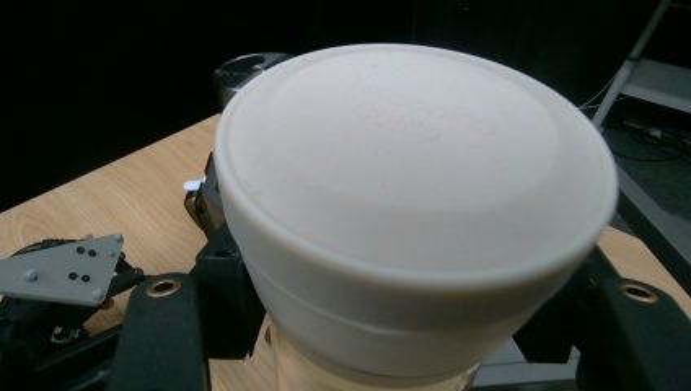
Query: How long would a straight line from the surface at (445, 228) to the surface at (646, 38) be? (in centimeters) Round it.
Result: roughly 198 centimeters
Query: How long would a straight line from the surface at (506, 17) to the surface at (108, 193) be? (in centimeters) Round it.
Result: roughly 182 centimeters
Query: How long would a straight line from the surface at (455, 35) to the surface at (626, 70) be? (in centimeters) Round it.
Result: roughly 76 centimeters
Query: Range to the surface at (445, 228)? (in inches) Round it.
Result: roughly 2 inches
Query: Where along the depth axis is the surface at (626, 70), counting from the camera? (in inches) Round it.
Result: roughly 60 inches
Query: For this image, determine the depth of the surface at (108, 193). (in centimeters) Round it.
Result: roughly 41 centimeters
